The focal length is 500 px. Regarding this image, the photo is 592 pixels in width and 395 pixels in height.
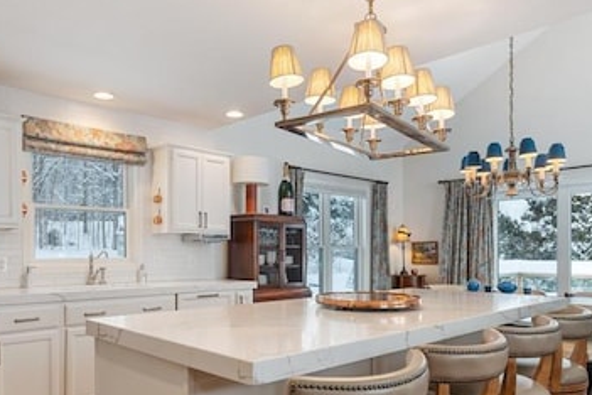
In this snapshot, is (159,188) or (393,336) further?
(159,188)

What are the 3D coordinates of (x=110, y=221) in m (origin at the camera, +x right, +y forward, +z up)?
(-1.73, 4.50, -0.23)

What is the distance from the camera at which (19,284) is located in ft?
12.3

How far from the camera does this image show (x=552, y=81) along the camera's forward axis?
6.87 metres

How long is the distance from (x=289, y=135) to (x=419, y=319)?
451 cm

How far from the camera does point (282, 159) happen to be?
626 centimetres

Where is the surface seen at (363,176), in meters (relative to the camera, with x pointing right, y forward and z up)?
(0.93, 7.39, 0.27)

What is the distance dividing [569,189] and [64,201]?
19.3 feet

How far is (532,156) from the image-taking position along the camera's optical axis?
4705 mm

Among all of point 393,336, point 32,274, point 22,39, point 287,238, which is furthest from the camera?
point 287,238

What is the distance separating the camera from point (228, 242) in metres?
5.37

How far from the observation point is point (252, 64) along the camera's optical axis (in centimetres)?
363

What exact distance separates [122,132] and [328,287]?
3.51 m

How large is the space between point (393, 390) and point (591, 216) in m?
6.18

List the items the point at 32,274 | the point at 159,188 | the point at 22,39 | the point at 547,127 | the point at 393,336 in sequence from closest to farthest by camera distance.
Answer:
the point at 393,336, the point at 22,39, the point at 32,274, the point at 159,188, the point at 547,127

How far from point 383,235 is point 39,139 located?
16.3ft

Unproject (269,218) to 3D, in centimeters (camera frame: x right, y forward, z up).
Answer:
(-30, 523, -24)

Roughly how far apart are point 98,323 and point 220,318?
492 millimetres

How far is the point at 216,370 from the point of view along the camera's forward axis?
50.7 inches

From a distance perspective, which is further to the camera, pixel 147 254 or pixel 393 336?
pixel 147 254

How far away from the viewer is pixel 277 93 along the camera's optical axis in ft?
14.1

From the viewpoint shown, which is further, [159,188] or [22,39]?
[159,188]

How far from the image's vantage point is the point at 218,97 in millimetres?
4267
